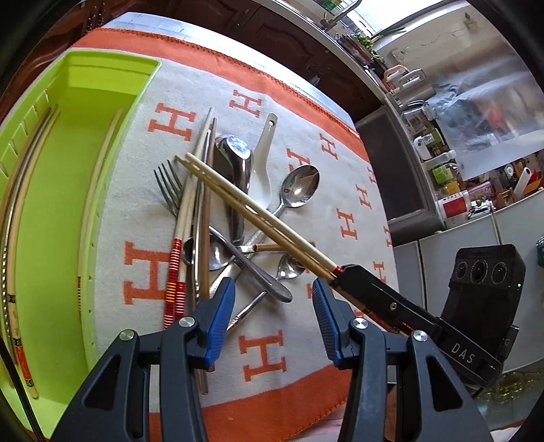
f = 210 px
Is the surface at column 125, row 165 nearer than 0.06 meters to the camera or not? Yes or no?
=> no
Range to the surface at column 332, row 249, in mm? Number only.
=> 264
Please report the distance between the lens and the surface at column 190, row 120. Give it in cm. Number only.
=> 18.6
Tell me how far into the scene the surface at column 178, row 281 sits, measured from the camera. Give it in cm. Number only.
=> 13.7
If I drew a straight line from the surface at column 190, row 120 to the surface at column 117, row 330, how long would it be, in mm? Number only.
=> 202
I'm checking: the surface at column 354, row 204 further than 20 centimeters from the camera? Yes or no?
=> yes
